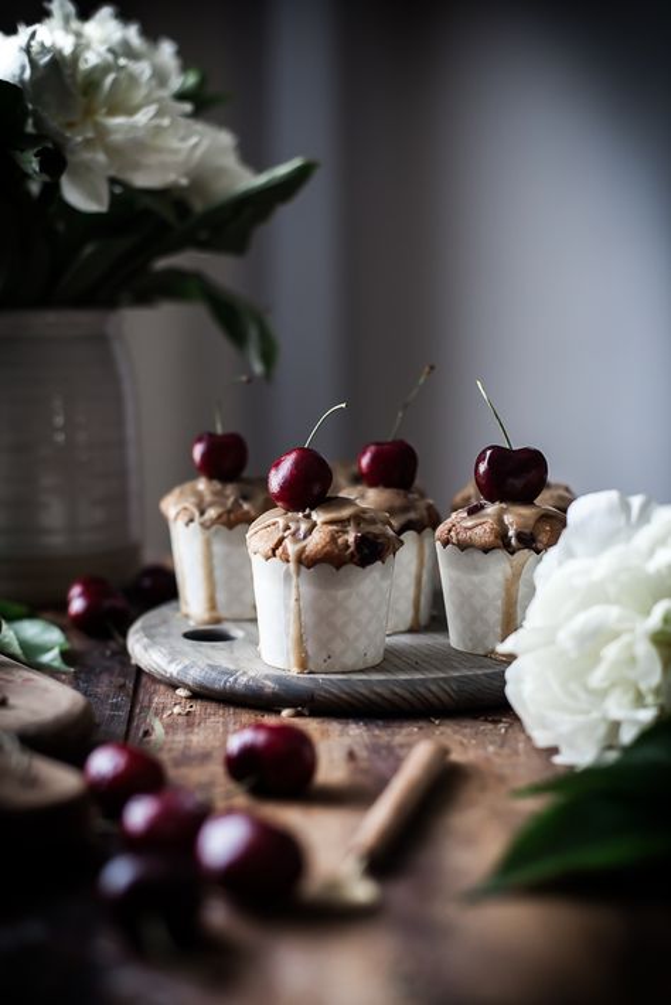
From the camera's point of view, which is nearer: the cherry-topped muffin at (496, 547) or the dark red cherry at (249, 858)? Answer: dark red cherry
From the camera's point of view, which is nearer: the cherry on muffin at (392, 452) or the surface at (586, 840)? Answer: surface at (586, 840)
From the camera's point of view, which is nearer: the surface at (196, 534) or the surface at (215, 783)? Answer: surface at (215, 783)
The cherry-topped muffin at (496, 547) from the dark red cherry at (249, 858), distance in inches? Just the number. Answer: 8.3
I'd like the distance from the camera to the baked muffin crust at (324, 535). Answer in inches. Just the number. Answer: 27.3
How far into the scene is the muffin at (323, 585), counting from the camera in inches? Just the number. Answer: 27.5
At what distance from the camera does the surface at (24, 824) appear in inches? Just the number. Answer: 21.4
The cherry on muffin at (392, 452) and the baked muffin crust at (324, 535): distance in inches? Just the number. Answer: 3.4
